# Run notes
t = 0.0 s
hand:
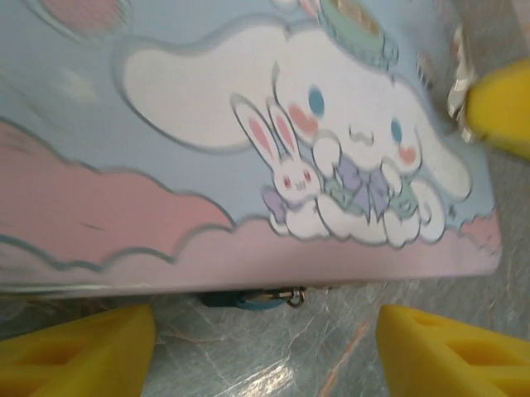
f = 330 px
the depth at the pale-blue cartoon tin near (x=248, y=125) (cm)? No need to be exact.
7 cm
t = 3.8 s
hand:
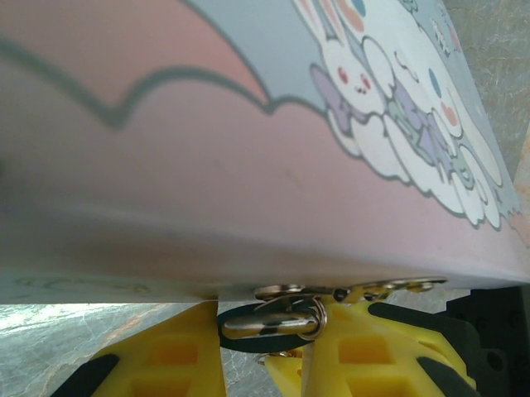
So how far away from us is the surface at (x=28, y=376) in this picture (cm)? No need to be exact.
13 cm
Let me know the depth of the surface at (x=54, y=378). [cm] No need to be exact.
14 cm
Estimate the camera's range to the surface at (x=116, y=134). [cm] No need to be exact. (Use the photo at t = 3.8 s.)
3 cm
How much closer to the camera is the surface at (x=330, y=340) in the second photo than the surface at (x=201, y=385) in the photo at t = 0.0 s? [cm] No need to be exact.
6 cm
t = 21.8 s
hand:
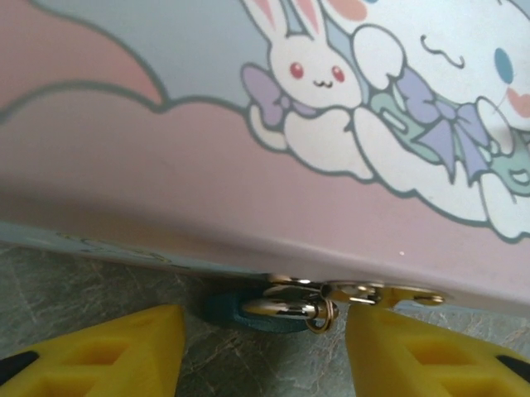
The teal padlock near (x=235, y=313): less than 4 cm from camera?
no
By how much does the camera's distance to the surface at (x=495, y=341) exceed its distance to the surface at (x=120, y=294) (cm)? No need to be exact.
6 cm
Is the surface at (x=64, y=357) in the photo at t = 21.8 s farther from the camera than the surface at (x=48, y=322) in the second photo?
no
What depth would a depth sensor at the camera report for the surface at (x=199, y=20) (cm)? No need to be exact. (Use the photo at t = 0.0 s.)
7 cm
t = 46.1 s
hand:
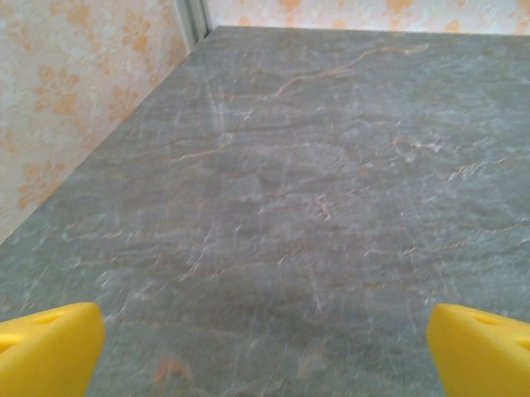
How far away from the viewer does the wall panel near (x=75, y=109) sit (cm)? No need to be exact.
35 cm
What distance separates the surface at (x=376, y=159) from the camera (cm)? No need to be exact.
26 cm
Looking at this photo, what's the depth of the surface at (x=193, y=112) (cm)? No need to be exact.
33 cm
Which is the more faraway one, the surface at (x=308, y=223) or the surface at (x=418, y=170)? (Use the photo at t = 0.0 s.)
the surface at (x=418, y=170)
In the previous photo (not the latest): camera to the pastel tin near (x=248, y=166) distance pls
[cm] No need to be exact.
4 cm
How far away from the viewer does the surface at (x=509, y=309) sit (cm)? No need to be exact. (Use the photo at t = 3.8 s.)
12 cm
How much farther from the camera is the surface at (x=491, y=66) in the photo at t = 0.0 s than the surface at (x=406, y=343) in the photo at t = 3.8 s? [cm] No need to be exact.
33 cm
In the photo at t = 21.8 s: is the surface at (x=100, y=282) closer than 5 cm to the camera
no
